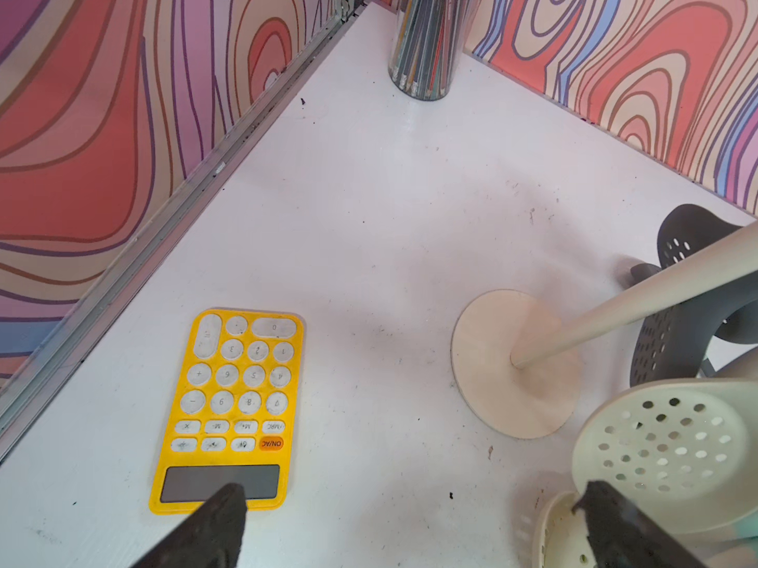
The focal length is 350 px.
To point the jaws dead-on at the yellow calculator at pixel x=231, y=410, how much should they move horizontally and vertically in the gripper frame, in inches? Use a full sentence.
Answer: In gripper coordinates, pointing the fingers straight at the yellow calculator at pixel x=231, y=410 calls for a shift of 5.4 in left and 3.7 in down.
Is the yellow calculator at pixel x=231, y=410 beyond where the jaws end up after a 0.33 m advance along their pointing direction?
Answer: No
